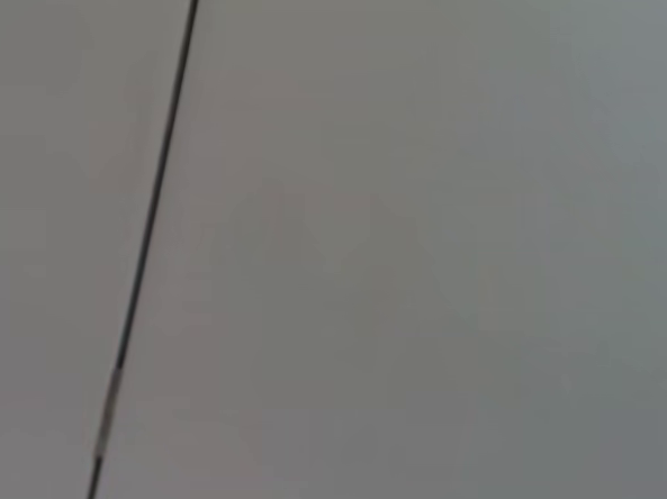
Query: what depth is the point at 201,306 at
In mm, please. Number only.
Result: 351
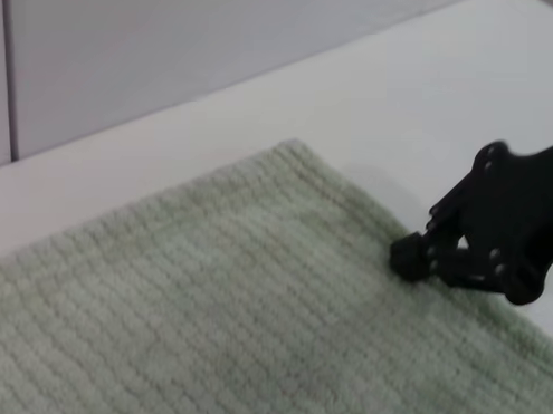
Query: what depth is the point at 47,2 at
In mm, please. Number only.
Result: 330
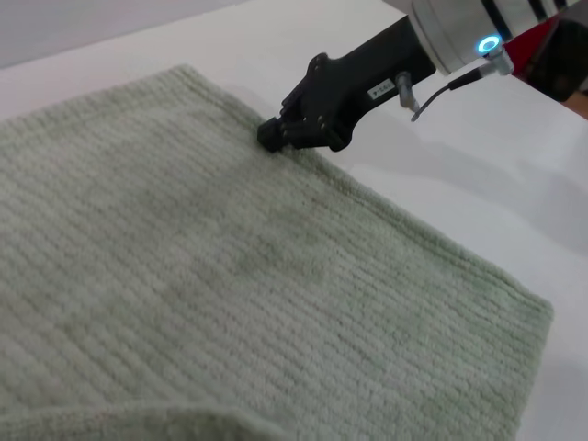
Query: what depth is the point at 145,349 at
In mm, please. Number only.
Result: 288
